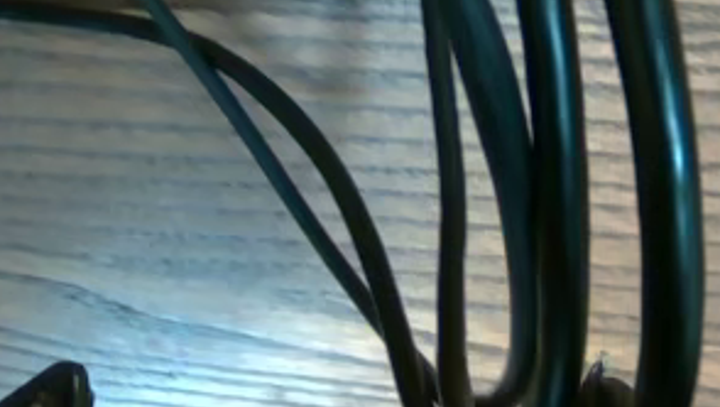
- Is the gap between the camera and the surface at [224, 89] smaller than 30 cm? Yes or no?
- yes
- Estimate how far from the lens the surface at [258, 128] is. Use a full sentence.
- The camera sees the surface at [258, 128] at a depth of 18.7 cm.
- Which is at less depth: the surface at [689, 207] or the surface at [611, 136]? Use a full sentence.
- Depth-wise, of the surface at [689, 207] and the surface at [611, 136], the nearer is the surface at [689, 207].
